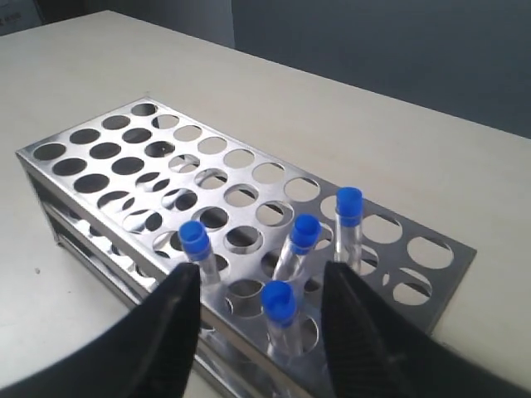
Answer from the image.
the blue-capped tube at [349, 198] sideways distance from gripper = right: 3.9cm
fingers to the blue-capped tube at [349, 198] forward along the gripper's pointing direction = 6.4cm
